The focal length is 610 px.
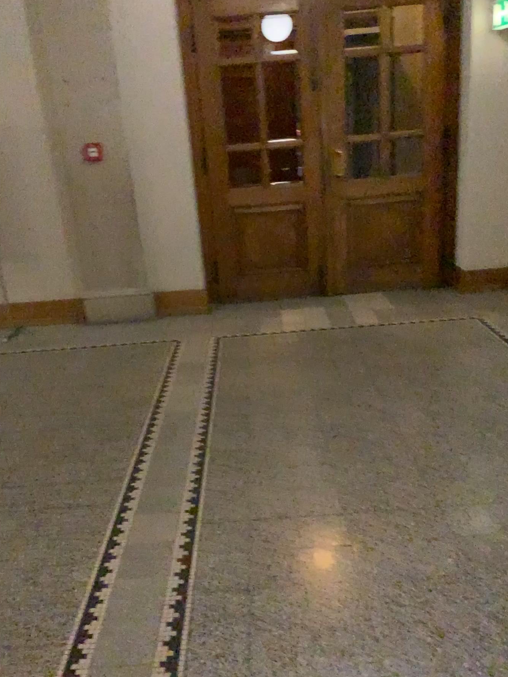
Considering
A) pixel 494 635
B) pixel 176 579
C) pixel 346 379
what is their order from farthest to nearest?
pixel 346 379
pixel 176 579
pixel 494 635

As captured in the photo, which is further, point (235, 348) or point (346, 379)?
point (235, 348)

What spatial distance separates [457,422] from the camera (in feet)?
10.6

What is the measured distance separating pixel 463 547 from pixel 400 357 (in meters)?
2.01

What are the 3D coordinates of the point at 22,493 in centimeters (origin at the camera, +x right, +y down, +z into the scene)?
(-110, 74, 288)

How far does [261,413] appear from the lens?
11.5 feet

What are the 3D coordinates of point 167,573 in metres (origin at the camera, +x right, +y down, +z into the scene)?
(-0.32, 0.88, 2.28)

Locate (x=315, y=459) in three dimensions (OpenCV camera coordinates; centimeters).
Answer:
(30, 60, 299)

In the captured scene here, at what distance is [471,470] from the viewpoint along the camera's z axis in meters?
2.79

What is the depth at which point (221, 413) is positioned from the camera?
3540mm

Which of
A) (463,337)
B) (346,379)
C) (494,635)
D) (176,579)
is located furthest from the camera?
(463,337)

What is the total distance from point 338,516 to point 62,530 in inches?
45.9

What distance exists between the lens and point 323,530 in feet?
8.05

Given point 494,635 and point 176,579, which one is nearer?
point 494,635

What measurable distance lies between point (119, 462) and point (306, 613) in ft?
4.58

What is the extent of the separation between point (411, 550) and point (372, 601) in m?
0.32

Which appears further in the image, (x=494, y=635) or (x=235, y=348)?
(x=235, y=348)

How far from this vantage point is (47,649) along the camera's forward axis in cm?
198

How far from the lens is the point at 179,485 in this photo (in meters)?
2.85

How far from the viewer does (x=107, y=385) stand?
4.08 m

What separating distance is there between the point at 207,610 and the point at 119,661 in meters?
0.32

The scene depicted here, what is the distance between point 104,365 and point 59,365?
1.20 feet

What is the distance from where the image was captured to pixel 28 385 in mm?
4198
